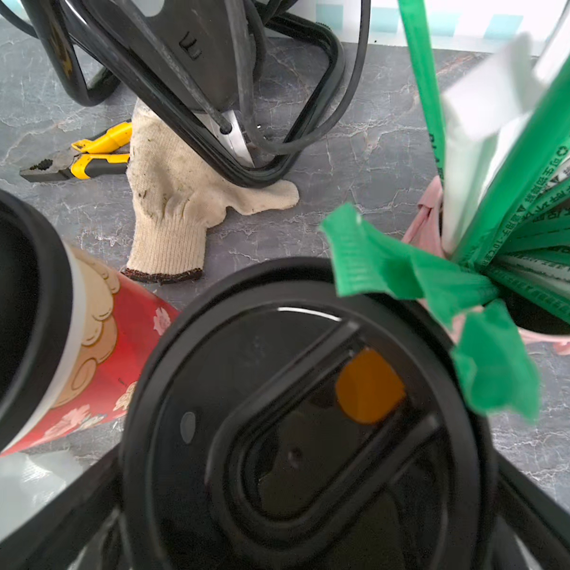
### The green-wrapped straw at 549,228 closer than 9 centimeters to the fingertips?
no

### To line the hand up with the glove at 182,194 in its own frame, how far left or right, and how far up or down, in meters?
0.111 to the left, then 0.021 up

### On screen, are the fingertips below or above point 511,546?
above

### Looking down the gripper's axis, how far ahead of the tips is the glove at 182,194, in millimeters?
224

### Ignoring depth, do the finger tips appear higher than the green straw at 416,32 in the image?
no

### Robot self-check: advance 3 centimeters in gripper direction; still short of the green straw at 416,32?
yes

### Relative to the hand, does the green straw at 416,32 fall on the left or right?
right

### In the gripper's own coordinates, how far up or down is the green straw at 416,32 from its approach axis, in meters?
0.109 up

